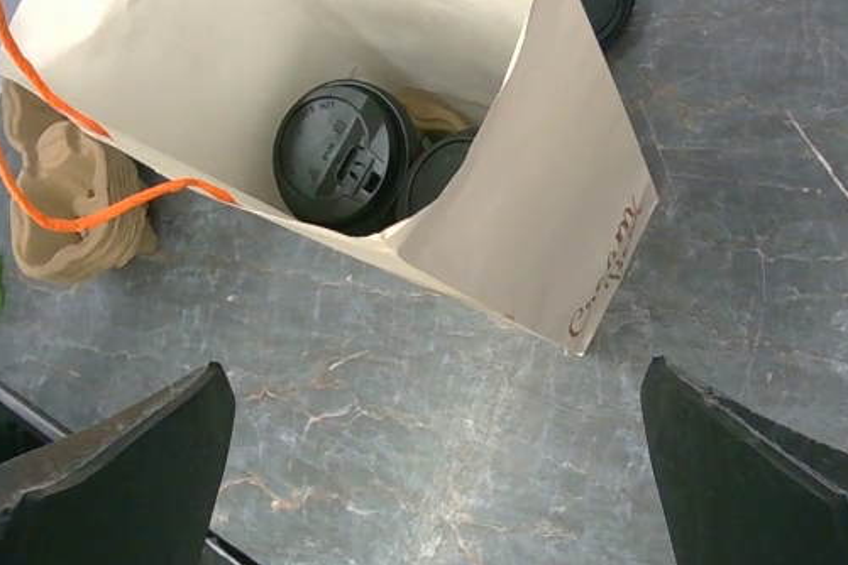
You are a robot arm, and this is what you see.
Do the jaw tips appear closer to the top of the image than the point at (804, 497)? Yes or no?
Yes

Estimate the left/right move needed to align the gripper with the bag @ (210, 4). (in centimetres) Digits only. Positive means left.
+11.5

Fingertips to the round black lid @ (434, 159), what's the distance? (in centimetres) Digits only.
25.6

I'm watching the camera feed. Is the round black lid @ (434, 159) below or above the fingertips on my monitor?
Above

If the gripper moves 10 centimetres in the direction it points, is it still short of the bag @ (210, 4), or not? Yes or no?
Yes

